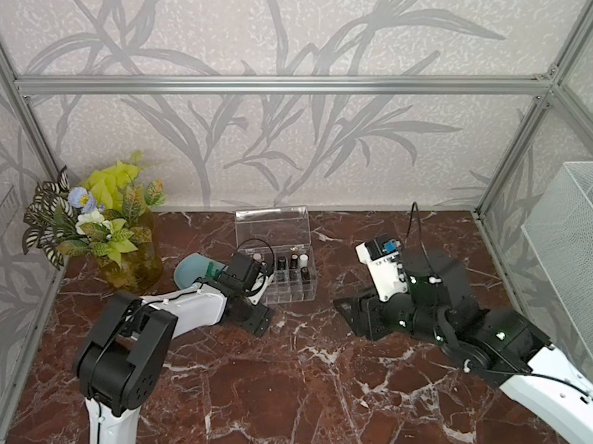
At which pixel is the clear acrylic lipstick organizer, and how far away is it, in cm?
(283, 232), 118.3 cm
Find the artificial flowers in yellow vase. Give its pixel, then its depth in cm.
(106, 217), 89.8 cm
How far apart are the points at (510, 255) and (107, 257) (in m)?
1.032
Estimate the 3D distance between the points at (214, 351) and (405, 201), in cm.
71.3
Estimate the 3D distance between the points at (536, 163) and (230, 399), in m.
0.921
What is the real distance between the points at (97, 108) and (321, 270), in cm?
67.5
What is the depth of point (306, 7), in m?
0.863
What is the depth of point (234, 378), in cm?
92.2
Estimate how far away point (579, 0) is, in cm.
85.0
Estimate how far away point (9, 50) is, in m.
0.910
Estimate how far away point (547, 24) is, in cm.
88.3
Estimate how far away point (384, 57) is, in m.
0.942
